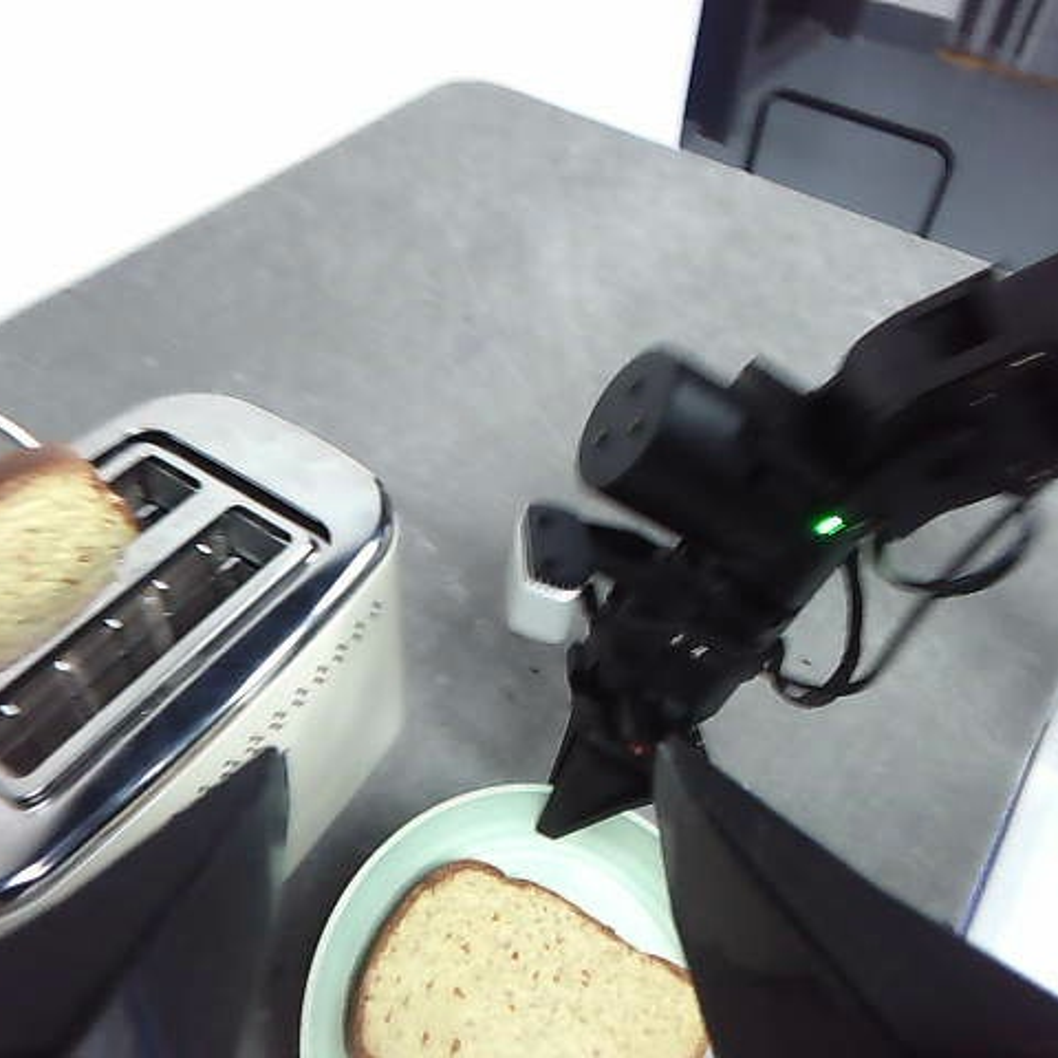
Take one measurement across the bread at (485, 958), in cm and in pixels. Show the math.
Real size ≈ 12.9 cm
Edge pixels: (369, 958), (655, 958)
Apparent size = 655 - 369 = 286 px
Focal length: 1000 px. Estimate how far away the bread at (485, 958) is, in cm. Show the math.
Depth = focal length · real size / apparent size = 1000 · 12.9 / 286 = 45.1 cm
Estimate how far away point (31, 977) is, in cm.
7.4
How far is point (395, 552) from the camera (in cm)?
44.3
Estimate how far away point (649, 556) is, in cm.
39.5
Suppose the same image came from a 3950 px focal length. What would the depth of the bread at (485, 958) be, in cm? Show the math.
Depth = focal length · real size / apparent size = 3950 · 12.9 / 286 = 178.2 cm
